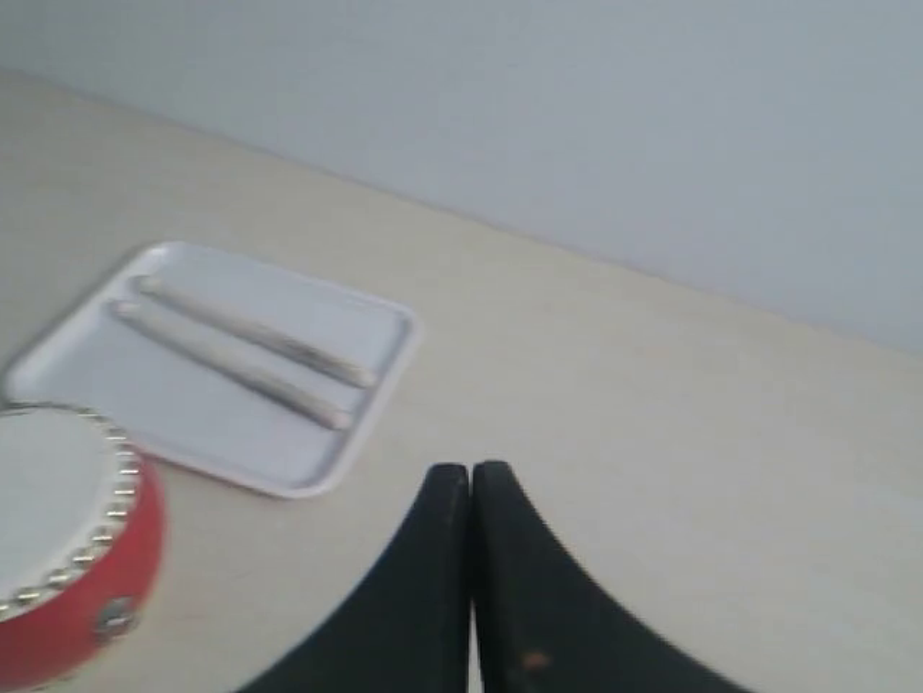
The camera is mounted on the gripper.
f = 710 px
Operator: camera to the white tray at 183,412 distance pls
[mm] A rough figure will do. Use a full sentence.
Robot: The white tray at 183,412 sits 524 mm from the camera.
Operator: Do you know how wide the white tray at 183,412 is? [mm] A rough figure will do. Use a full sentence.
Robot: The real width of the white tray at 183,412 is roughly 260 mm.
